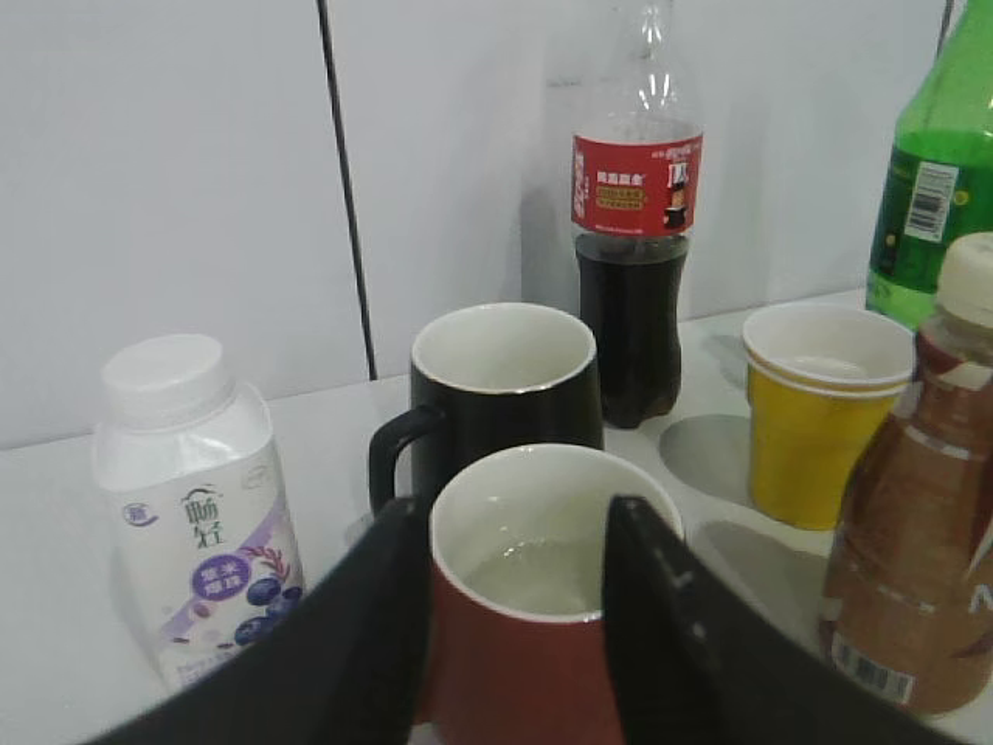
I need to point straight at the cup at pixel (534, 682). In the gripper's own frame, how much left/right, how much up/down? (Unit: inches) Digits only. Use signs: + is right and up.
0.3, -2.9

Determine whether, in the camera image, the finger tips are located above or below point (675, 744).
above

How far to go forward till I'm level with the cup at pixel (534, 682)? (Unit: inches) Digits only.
2.0

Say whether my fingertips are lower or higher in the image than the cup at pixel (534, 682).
higher

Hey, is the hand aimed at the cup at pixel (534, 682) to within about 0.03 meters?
no

